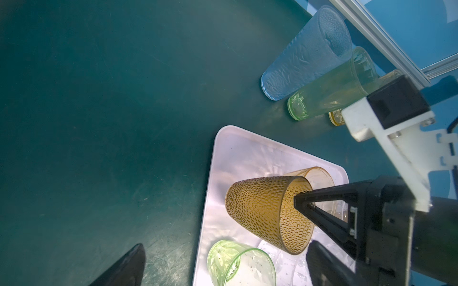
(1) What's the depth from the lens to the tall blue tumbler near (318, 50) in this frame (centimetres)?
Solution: Around 23.0 centimetres.
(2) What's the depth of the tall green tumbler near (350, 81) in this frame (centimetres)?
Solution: Around 25.4 centimetres.
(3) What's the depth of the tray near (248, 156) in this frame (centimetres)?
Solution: Around 29.8 centimetres.
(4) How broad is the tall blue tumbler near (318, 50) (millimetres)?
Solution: Looks like 74 millimetres.
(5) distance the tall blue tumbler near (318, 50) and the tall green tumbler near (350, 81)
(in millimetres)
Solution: Somewhere around 76 millimetres.
